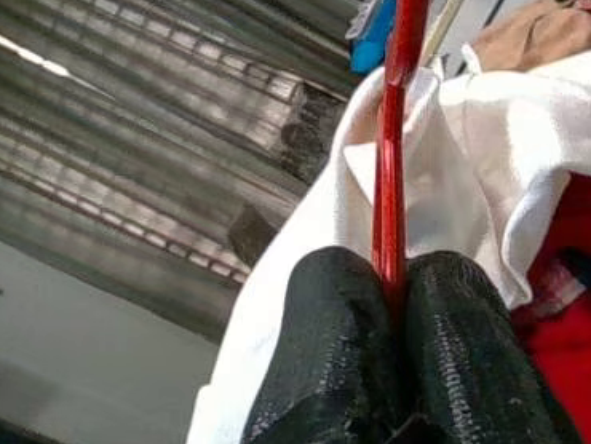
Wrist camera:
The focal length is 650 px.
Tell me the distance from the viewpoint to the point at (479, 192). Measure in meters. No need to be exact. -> 0.19 m.
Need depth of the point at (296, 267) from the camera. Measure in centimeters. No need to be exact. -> 9 cm.
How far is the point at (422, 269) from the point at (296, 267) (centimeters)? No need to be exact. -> 2 cm.
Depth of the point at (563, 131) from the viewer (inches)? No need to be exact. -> 7 in.
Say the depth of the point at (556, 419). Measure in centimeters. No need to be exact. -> 6 cm.
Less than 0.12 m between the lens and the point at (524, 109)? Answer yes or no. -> No.
